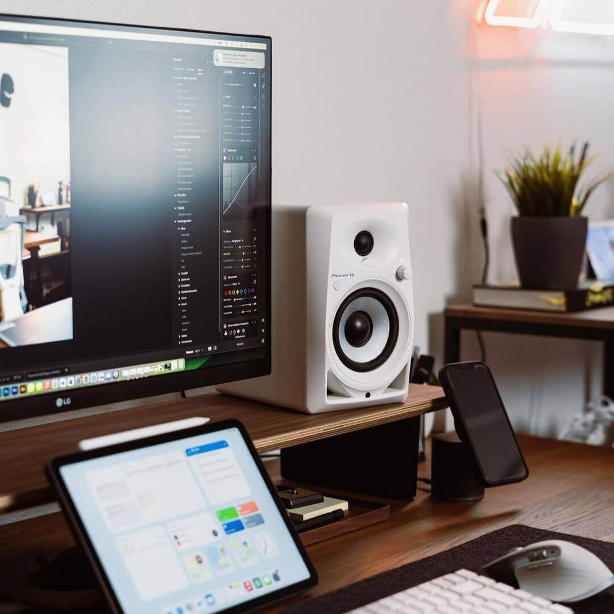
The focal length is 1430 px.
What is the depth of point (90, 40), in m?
1.38
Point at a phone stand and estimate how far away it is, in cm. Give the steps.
Position in the image: (453, 469)
Edge pixels: (440, 432), (463, 500)
Size in pixels = √((463 − 440)² + (500 − 432)²) = 72 px
Physical size ≈ 8.2 cm
Distance from the camera = focal length × physical size ÷ size in pixels = 1430 × 8.2 ÷ 72 = 162.9 cm
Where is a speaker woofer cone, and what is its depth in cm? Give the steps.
Position in the image: (376, 332)
Edge pixels: (359, 372), (372, 288)
Size in pixels = √((372 − 359)² + (372 − 288)²) = 85 px
Physical size ≈ 9.4 cm
Distance from the camera = focal length × physical size ÷ size in pixels = 1430 × 9.4 ÷ 85 = 158.1 cm
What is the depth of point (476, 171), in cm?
218.5
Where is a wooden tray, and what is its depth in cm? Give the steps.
Position in the image: (348, 521)
Edge pixels: (301, 539), (389, 505)
Size in pixels = √((389 − 301)² + (539 − 505)²) = 94 px
Physical size ≈ 10.2 cm
Distance from the camera = focal length × physical size ÷ size in pixels = 1430 × 10.2 ÷ 94 = 155.2 cm
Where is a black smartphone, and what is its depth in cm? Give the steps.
Position in the image: (483, 423)
Edge pixels: (456, 362), (510, 483)
Size in pixels = √((510 − 456)² + (483 − 362)²) = 133 px
Physical size ≈ 15.1 cm
Distance from the camera = focal length × physical size ÷ size in pixels = 1430 × 15.1 ÷ 133 = 162.4 cm
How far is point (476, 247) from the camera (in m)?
2.22
